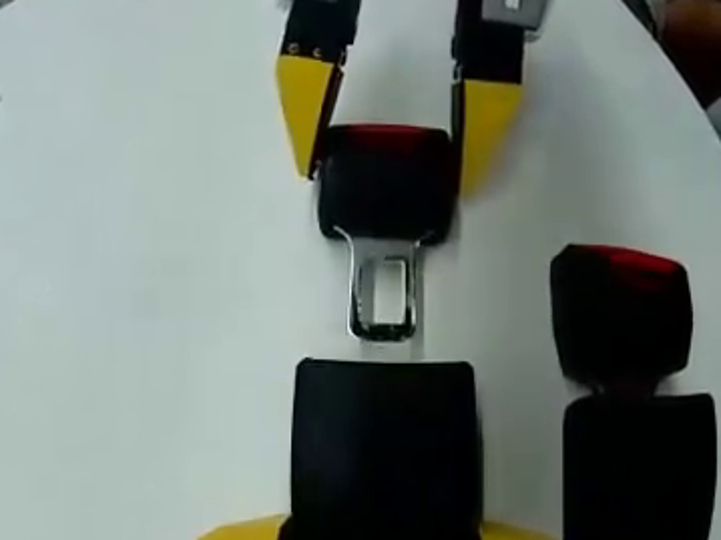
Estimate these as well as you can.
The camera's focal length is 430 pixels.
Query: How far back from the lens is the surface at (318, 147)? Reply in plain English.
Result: The surface at (318, 147) appears at a camera distance of 165 mm.
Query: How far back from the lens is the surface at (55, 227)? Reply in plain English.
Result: The surface at (55, 227) appears at a camera distance of 180 mm.
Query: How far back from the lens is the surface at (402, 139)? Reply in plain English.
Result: The surface at (402, 139) appears at a camera distance of 162 mm.
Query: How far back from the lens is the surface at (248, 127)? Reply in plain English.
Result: The surface at (248, 127) appears at a camera distance of 201 mm.
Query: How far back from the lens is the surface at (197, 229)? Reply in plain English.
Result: The surface at (197, 229) appears at a camera distance of 173 mm.
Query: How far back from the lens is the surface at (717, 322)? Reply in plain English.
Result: The surface at (717, 322) appears at a camera distance of 148 mm.
